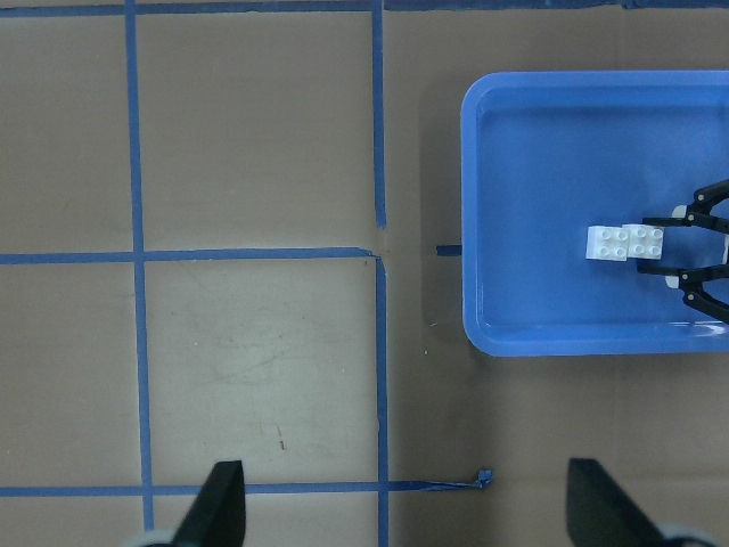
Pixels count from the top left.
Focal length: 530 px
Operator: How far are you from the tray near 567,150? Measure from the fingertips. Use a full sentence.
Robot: The separation between the fingertips and the tray measures 17.4 in.
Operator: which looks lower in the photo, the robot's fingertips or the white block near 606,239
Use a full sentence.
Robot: The robot's fingertips are lower in the photo.
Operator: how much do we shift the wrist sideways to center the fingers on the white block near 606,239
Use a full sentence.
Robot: The TCP must translate sideways to align with the white block near 606,239, by 8.4 in to the right.
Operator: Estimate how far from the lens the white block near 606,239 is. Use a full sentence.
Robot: In this image, the depth of the white block near 606,239 is roughly 19.9 in.
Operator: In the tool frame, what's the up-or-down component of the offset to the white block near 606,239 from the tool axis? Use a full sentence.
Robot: Viewed through the wrist-mounted camera, the white block near 606,239 is displaced vertically from the gripper's boresight by 2.1 in up.
